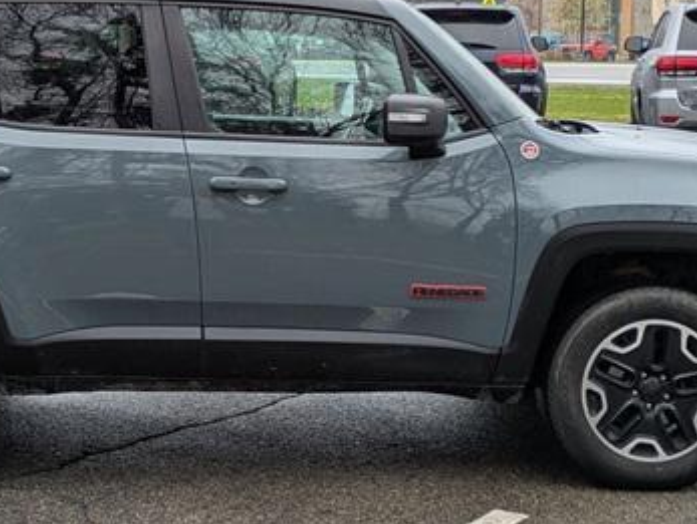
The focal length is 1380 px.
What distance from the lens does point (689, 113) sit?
1315 centimetres

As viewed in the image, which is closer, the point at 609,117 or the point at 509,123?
the point at 509,123

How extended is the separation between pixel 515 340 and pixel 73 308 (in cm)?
153

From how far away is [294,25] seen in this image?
488 centimetres

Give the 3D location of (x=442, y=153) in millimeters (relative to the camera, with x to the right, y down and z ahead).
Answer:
(323, -373, 4769)

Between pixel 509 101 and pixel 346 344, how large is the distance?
3.40 feet

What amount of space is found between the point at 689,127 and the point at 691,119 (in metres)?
0.11

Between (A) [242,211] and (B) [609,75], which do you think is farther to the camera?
(B) [609,75]

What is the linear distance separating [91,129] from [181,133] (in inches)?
12.3

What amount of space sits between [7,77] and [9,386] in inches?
43.3

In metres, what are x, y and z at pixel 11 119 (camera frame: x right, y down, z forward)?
(-1.16, -0.49, 4.71)

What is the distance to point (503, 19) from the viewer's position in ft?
51.9

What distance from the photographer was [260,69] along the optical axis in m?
4.84

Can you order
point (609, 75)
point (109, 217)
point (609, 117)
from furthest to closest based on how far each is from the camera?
1. point (609, 75)
2. point (609, 117)
3. point (109, 217)

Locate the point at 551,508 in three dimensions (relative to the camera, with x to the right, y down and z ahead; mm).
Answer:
(685, 836, 4782)

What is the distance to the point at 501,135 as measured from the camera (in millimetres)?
4831

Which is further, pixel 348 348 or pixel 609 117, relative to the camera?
pixel 609 117

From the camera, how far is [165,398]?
20.3 ft

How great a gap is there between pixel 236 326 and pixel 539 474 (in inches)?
50.4

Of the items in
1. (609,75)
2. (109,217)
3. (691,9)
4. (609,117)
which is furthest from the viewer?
(609,75)

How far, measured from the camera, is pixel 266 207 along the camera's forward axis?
470 cm

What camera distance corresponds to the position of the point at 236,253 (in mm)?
4710

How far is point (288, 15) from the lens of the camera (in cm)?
489
